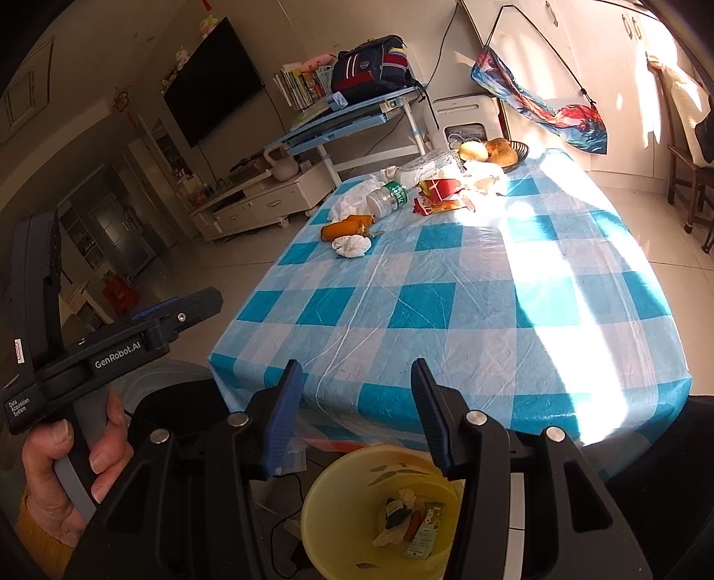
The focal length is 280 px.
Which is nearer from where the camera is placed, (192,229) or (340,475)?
(340,475)

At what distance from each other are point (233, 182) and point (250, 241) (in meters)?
0.53

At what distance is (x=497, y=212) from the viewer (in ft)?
0.96

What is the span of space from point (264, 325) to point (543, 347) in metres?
0.28

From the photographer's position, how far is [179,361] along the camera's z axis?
25.04 inches

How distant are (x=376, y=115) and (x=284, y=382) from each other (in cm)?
113.0

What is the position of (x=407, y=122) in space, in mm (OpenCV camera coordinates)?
(273, -966, 1266)

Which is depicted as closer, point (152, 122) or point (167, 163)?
point (152, 122)

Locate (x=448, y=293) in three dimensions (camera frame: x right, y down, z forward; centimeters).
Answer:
(8.1, -0.5, 23.5)

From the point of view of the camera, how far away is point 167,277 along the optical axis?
8.542ft

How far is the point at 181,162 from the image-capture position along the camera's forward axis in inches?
91.75

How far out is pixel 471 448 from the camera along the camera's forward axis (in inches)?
2.63

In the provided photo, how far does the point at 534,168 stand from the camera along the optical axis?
33.4 centimetres

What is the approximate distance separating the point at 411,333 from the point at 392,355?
25 mm

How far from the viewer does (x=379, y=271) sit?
0.989ft

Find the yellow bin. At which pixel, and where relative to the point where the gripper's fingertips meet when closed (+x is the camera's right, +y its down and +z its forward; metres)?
[333,489], offset (-0.036, 0.235, 0.195)

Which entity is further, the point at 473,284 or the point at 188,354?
the point at 188,354

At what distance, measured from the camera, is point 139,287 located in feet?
10.38
